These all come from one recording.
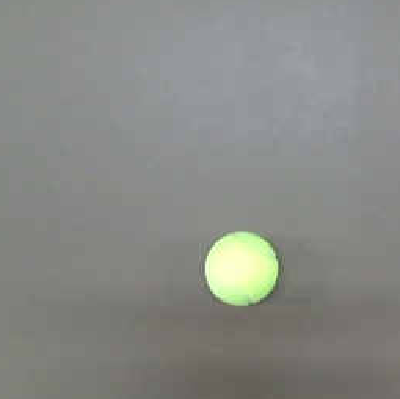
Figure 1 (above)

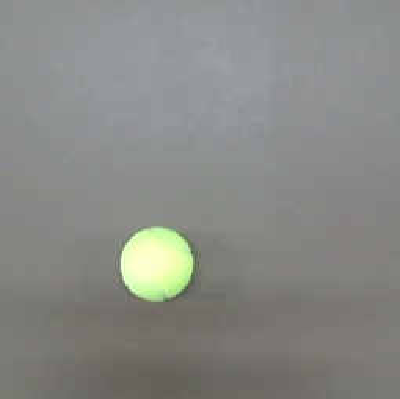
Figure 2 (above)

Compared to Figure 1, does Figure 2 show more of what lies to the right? yes
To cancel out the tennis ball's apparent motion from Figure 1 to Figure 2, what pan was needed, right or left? left
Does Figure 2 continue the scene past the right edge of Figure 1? yes
